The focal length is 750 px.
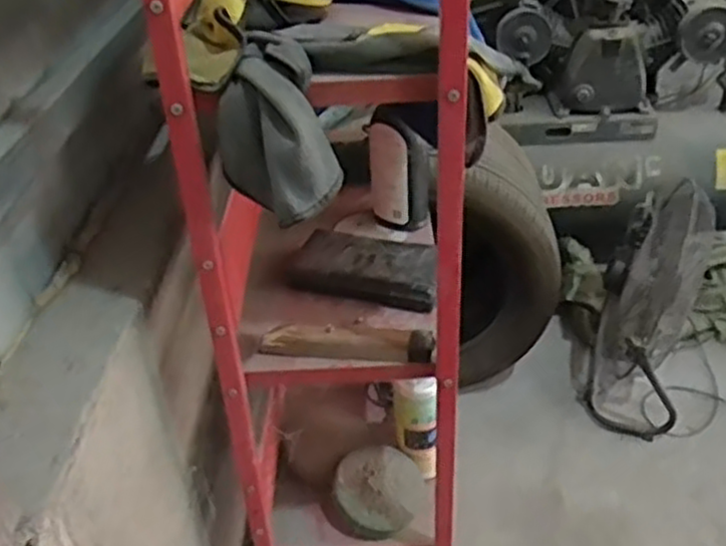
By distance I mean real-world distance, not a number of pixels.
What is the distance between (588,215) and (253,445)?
1459 mm

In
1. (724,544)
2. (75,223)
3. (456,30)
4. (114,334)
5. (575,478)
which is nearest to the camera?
(456,30)

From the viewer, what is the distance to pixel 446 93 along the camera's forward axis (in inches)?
28.82

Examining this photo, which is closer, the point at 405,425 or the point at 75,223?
the point at 75,223

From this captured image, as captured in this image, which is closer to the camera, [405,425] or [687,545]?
[405,425]

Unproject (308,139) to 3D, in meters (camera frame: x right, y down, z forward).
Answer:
(-0.054, -0.131, 0.738)

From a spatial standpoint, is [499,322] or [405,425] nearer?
[405,425]

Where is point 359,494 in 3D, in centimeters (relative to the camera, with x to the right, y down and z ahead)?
(-0.5, 34.4, 117.0)

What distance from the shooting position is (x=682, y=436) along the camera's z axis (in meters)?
1.86

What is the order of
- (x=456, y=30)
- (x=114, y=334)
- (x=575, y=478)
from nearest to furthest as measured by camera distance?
1. (x=456, y=30)
2. (x=114, y=334)
3. (x=575, y=478)

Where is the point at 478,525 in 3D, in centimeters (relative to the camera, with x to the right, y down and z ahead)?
(26.2, 57.2, 170.6)

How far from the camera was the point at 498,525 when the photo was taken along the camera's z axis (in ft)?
5.56

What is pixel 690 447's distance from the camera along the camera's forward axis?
6.017 ft

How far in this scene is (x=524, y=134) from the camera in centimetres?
214.2

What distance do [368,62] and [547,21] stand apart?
1.43 meters

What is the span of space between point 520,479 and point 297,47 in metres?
1.28

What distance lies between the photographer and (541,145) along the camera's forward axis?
7.008 feet

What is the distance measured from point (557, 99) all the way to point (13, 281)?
1.63 metres

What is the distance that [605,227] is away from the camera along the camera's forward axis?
2170mm

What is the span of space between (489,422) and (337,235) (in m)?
0.86

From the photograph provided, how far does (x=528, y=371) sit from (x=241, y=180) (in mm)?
1347

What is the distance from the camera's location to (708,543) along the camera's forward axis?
157.3cm

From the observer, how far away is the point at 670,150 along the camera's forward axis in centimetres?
209.1
